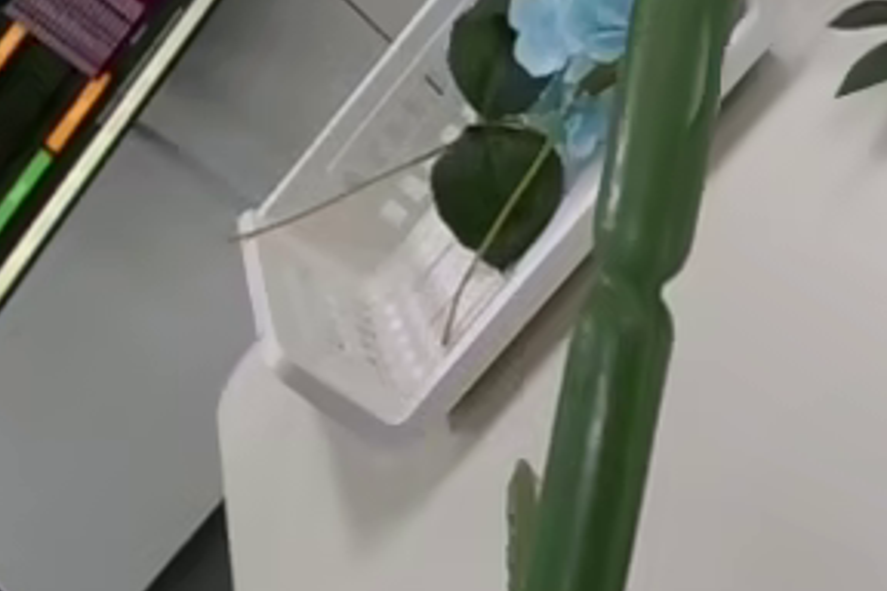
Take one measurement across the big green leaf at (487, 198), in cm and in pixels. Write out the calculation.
Physical span: about 8.5 cm
Edge pixels: (456, 235), (540, 137)
Span in pixels = sqrt((540 - 456)^2 + (235 - 137)^2) = 129 px
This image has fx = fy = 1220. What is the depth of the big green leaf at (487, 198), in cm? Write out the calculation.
Depth = focal length * physical span / span in pixels = 1220 * 8.5 / 129 = 80.4 cm
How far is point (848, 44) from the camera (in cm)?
66.8
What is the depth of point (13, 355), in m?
2.54
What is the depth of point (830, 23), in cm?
69.6
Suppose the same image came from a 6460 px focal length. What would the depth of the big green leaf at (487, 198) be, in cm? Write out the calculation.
Depth = focal length * physical span / span in pixels = 6460 * 8.5 / 129 = 425.7 cm
